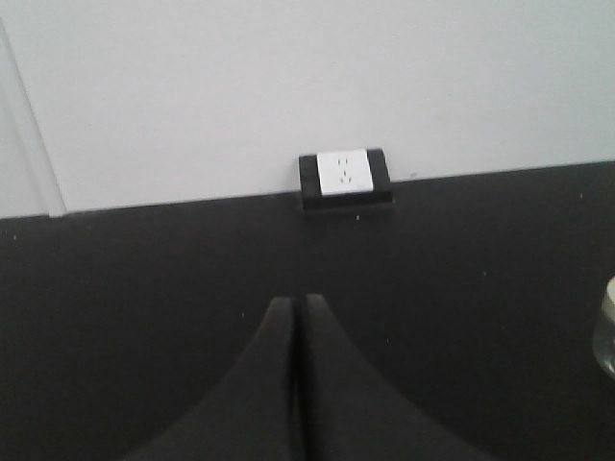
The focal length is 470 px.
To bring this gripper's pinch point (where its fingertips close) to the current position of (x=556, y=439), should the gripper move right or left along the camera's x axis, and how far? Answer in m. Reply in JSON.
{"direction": "right", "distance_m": 0.205}

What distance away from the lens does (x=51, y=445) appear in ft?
1.33

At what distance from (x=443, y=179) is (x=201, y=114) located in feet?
1.43

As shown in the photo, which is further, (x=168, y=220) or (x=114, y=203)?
(x=114, y=203)

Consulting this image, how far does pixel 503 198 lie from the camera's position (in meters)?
0.75

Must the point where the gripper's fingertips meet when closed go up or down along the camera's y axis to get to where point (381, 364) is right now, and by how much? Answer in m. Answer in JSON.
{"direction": "down", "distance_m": 0.120}

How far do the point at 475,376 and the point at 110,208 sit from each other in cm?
65.3

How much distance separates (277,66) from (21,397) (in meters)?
0.55

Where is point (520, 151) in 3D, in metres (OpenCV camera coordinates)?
(0.396, -0.103, 0.841)

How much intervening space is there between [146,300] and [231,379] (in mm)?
540

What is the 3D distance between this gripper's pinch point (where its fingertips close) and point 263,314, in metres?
0.43

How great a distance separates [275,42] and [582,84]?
51.2cm

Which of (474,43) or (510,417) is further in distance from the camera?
(474,43)

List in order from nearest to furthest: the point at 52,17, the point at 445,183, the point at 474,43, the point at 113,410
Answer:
the point at 113,410
the point at 52,17
the point at 474,43
the point at 445,183

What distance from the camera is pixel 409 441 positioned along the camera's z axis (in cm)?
6.2

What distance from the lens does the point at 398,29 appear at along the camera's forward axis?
73.5cm

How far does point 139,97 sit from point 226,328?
1.395 feet

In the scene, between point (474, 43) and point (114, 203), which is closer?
point (474, 43)

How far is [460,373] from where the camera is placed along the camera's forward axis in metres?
0.44

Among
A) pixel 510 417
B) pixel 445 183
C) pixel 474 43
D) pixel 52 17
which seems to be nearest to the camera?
pixel 510 417

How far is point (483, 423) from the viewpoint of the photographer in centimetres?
39.4

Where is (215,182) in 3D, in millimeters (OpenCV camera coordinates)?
(-143, -47, 842)

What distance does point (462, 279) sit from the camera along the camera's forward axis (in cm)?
57.3

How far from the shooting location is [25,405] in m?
0.45

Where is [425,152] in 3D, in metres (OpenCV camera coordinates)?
(0.228, -0.101, 0.835)

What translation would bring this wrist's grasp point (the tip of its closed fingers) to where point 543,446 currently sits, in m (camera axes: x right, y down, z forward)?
(0.193, 0.155, 0.250)

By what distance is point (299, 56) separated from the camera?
0.74 meters
